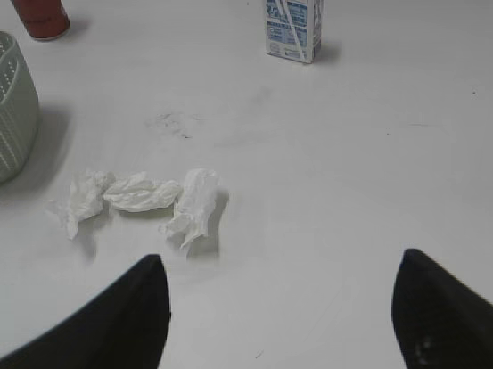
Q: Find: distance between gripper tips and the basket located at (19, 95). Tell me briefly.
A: 41.6 cm from the fingertips.
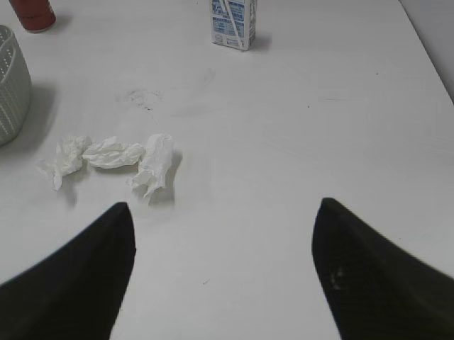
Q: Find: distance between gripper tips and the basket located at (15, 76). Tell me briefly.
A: 41.5 cm from the fingertips.
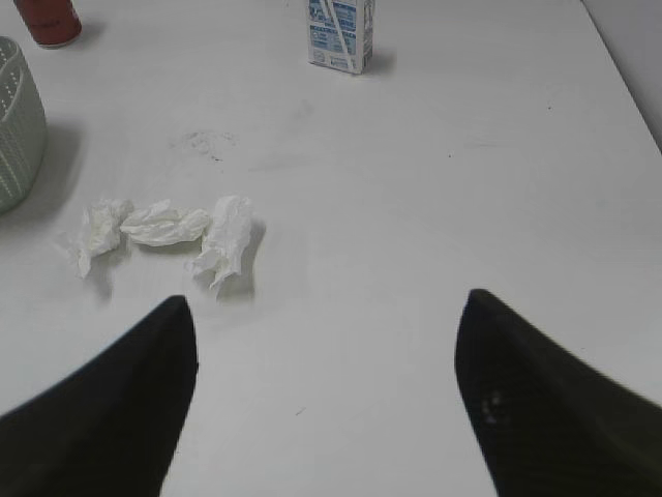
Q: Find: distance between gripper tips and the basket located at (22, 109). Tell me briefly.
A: 41.4 cm from the fingertips.
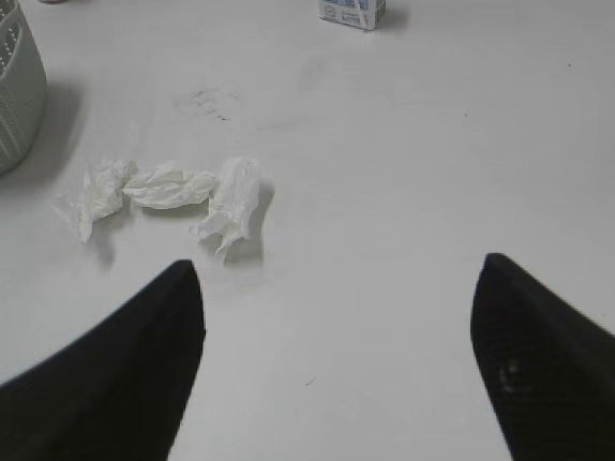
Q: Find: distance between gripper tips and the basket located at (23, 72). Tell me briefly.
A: 41.6 cm from the fingertips.
